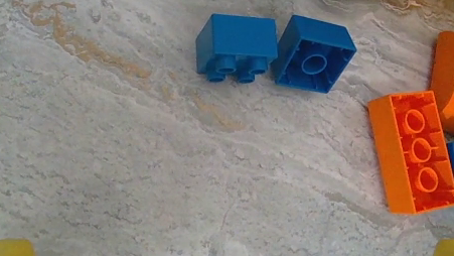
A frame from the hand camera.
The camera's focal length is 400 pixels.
**Suppose the frame were flipped horizontally; would the orange brick at pixel [407, 127] then be rightward of the blue studded plastic brick at pixel [317, 49]?**
no

**Does moving the orange brick at pixel [407, 127] a short way to the left in the image take it farther from the blue studded plastic brick at pixel [317, 49]?**
no

